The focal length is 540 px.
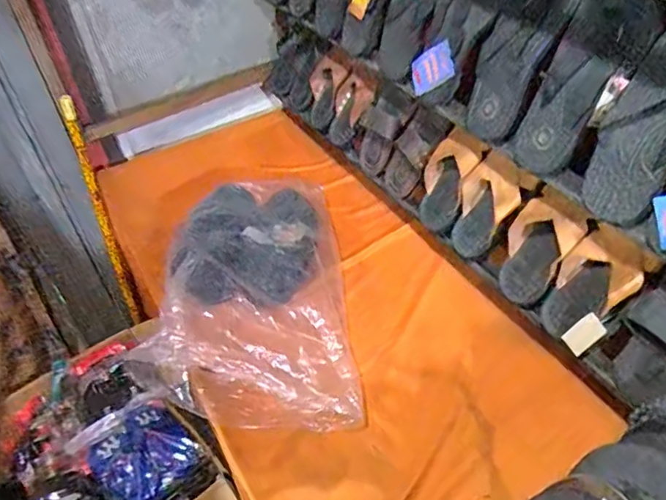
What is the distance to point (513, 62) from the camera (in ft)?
2.37

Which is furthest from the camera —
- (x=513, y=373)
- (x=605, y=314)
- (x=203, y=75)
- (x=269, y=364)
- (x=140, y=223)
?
(x=203, y=75)

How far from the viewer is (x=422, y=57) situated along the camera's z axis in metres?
0.84

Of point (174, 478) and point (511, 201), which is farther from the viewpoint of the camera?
point (174, 478)

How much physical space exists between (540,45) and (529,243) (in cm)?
28.2

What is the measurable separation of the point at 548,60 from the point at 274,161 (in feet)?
2.76

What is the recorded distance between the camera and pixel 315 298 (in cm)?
94.8

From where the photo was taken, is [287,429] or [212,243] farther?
[212,243]

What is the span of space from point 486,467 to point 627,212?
413 millimetres

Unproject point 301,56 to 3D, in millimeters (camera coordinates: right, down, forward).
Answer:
(-72, -444, 1227)

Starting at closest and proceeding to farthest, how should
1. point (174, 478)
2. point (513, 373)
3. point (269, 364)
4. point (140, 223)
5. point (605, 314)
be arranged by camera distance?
point (605, 314) < point (269, 364) < point (513, 373) < point (174, 478) < point (140, 223)

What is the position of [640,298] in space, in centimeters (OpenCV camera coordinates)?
(40.2, 6.4, 70.1)

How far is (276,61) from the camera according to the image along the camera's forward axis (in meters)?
1.36

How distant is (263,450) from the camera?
79.1 centimetres

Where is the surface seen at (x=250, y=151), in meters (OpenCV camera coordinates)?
(-0.206, -0.248, 1.349)

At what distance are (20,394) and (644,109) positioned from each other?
1443 mm

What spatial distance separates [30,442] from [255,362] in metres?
0.82

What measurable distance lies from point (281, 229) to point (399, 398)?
395 millimetres

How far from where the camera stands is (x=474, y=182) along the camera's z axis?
34.74 inches

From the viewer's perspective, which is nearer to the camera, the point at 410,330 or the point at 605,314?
the point at 605,314

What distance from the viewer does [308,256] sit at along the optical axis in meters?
0.95

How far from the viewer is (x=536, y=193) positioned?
79.7 centimetres

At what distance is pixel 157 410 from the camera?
4.020 feet
